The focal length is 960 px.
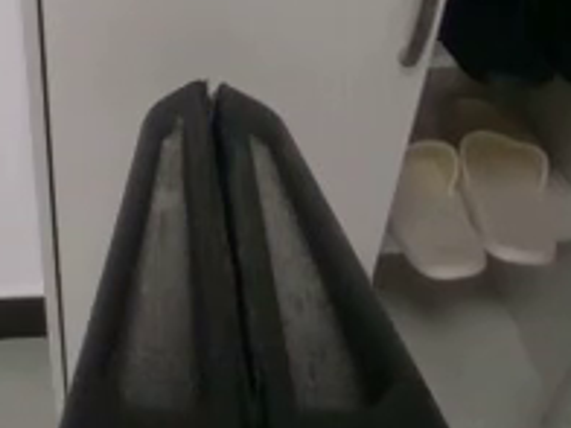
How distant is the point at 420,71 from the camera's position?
59.1cm

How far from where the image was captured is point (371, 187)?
66.1 cm

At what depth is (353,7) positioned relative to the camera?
21.57 inches

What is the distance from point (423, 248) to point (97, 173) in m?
0.336

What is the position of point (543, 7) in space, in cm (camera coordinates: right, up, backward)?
(18.4, 15.2, -72.8)

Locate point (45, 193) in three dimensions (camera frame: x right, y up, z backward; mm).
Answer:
(-149, 13, -582)

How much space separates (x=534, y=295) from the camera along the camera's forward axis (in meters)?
1.007

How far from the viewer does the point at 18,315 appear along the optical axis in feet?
3.536

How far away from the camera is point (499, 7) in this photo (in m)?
0.714

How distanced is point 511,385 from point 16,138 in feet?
1.798

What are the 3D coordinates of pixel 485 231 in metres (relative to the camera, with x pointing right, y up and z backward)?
(0.165, -0.013, -0.852)

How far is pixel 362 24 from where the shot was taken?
1.831 ft

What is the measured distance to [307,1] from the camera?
0.536 metres

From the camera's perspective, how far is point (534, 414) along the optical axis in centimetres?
99.2
